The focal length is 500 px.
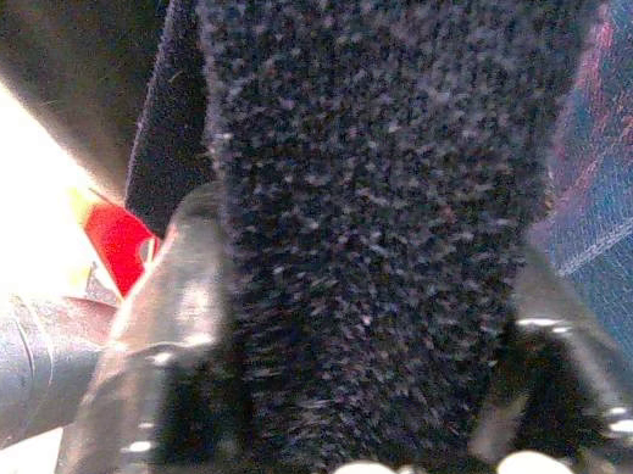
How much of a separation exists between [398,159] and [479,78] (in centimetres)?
1.2

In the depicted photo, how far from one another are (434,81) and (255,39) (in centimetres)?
2.0

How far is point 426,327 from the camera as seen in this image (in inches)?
2.36

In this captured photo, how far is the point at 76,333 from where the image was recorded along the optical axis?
28.6cm

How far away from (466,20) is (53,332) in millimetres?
283

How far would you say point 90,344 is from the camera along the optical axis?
0.958ft

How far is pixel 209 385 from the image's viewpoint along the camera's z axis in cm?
5.5

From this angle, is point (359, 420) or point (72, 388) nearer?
point (359, 420)

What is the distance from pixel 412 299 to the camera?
2.32 inches

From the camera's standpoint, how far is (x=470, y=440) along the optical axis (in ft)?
0.213

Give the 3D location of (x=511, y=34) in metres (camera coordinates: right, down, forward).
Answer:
(0.021, -0.022, 0.054)

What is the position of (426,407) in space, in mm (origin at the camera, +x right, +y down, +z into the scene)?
(14, 22, 64)

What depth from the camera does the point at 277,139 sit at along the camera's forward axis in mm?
55

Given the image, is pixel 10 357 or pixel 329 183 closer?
pixel 329 183

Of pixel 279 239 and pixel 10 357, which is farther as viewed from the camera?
pixel 10 357

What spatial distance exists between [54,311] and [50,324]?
0.039 ft

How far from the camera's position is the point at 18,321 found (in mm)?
256

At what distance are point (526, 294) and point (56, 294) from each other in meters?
0.308

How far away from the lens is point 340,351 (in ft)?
0.204

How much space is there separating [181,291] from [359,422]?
0.097 ft

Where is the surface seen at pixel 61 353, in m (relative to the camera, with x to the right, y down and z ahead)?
(-0.142, 0.065, 0.269)
